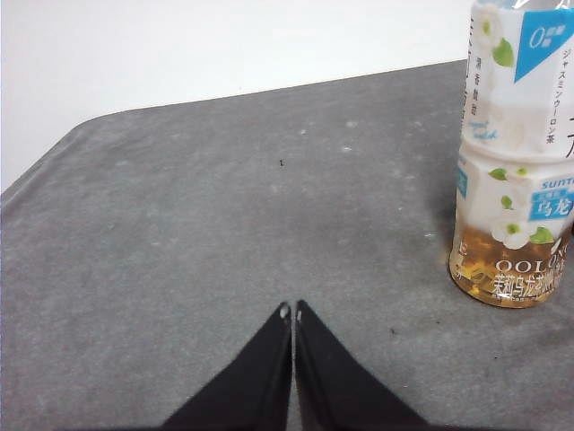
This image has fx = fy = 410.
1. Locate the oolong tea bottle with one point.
(516, 153)
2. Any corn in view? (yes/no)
no
